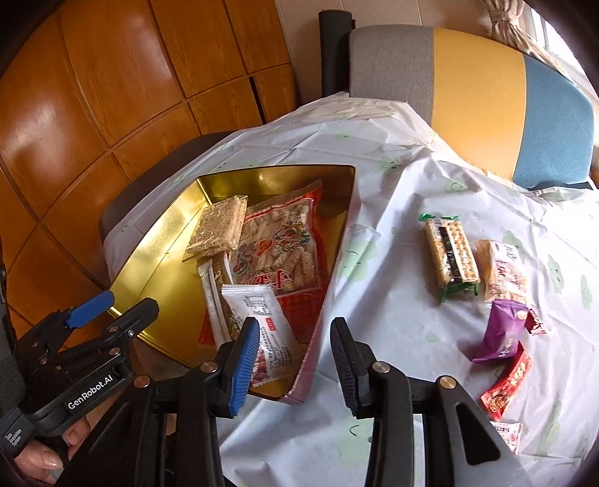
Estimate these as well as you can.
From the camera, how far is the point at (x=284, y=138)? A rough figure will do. roughly 19 inches
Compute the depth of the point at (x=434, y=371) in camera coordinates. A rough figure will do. roughly 6 inches
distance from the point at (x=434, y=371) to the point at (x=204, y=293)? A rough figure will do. roughly 10 inches
